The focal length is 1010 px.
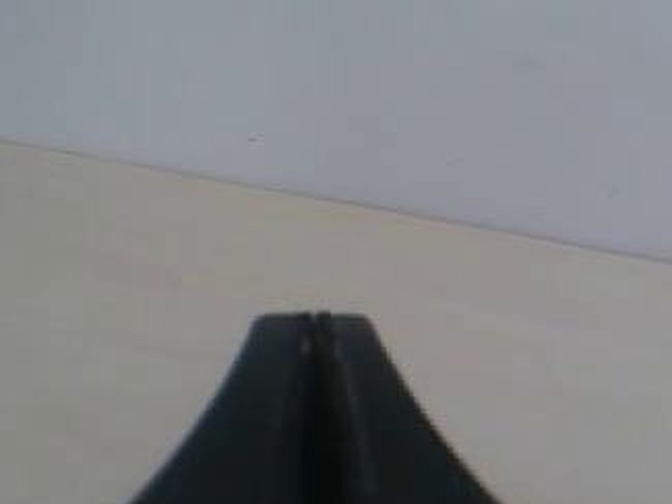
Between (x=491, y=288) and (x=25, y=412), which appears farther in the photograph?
(x=491, y=288)

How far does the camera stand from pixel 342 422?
9.3cm

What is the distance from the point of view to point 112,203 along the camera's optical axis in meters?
0.646

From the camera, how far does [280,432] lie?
9.1cm

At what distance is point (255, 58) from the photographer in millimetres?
661

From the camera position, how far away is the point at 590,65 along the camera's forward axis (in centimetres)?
64.4

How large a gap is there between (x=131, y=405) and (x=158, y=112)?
0.887 ft

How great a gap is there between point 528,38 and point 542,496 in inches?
11.67

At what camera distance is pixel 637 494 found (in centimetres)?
48.2

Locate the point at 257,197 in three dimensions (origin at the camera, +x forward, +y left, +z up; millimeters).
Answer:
(686, 53, 37)

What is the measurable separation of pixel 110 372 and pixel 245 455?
421 millimetres

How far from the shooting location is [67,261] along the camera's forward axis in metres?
0.574

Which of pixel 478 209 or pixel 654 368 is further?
pixel 478 209

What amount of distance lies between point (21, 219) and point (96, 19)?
14.5 cm

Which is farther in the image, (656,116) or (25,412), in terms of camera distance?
(656,116)

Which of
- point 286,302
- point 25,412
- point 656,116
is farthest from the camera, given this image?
point 656,116

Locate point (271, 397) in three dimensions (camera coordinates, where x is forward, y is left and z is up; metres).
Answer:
(0.096, 0.006, -0.013)

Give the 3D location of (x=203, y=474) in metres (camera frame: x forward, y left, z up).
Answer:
(0.084, 0.011, -0.017)

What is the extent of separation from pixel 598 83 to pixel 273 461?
60.3 centimetres

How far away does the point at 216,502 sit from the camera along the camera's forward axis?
3.16 inches

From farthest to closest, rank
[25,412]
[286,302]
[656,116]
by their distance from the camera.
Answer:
1. [656,116]
2. [286,302]
3. [25,412]

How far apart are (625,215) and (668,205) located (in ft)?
0.094

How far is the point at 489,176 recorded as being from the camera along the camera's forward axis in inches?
27.20
